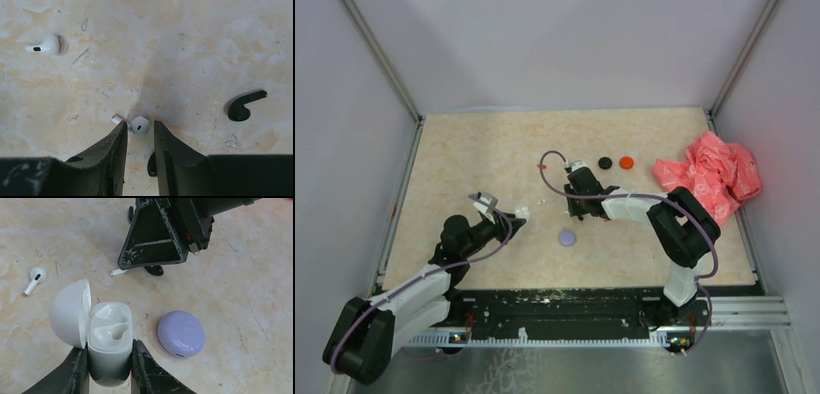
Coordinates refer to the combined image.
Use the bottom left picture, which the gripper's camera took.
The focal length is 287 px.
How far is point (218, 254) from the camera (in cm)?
39.1
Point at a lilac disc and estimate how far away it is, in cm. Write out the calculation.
Location: (181, 333)
Endpoints: (156, 334), (205, 334)
Apparent span = 205 − 156 = 49 px
Physical span ≈ 4.9 cm
Distance from the camera = focal length × physical span / apparent span = 287 × 4.9 / 49 = 28.7 cm
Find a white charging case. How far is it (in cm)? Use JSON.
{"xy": [111, 343], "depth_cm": 12.3}
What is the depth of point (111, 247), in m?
0.34
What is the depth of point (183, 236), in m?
0.26
